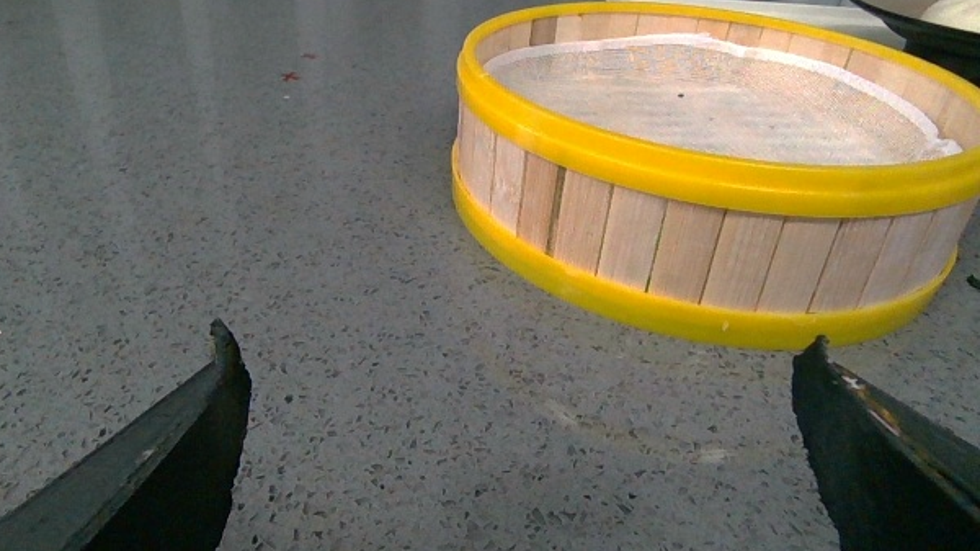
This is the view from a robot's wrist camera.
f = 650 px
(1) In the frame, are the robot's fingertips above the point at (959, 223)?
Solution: No.
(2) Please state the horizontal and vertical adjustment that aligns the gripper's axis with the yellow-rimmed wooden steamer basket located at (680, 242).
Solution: Move 6.4 cm to the right and 3.8 cm down.
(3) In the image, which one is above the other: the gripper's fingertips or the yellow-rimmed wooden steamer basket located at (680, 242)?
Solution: In the image, the yellow-rimmed wooden steamer basket located at (680, 242) is above the gripper's fingertips.
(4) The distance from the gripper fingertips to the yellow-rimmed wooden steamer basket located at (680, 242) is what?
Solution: It measures 12.8 cm.
